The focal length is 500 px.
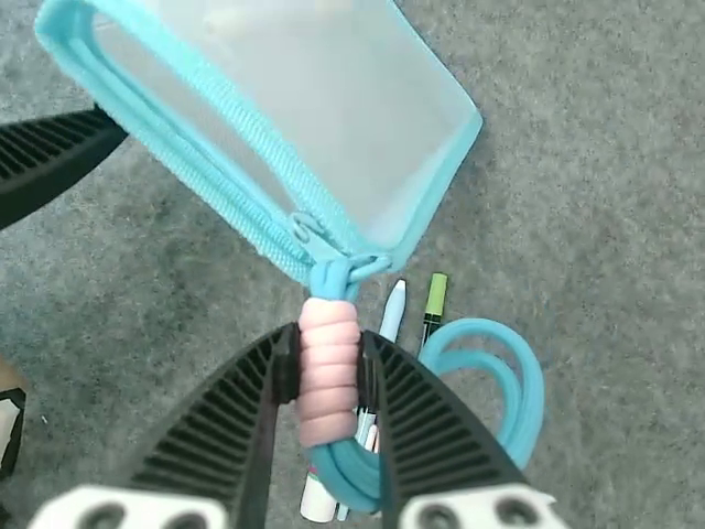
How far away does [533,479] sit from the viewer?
1.013ft

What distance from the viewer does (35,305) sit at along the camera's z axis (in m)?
0.284

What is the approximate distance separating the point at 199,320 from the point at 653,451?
296 millimetres

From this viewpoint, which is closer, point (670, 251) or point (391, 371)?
point (391, 371)

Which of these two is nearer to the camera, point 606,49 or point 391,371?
point 391,371

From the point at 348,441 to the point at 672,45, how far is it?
0.353 meters

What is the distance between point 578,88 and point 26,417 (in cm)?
38.9

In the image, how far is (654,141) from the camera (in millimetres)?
328

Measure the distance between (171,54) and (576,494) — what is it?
1.063ft

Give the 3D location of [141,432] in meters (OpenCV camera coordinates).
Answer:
(-0.127, 0.096, 0.286)

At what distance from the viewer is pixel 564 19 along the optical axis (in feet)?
1.071

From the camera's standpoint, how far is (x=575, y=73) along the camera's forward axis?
1.066ft

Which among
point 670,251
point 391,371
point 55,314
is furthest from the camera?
point 670,251

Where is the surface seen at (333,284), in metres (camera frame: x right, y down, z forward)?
(-0.008, 0.006, 0.140)

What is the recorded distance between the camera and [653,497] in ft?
1.038

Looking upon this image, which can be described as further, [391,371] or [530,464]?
[530,464]

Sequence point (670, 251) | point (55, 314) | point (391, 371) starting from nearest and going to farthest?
point (391, 371)
point (55, 314)
point (670, 251)

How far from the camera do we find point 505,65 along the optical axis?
0.321 meters

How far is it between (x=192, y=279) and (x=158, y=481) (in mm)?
226

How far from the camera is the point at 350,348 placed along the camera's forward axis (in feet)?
0.432

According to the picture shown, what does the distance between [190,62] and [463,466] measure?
125mm

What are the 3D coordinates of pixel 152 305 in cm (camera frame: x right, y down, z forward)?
(-12.3, 2.4, 29.1)

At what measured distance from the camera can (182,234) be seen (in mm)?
295
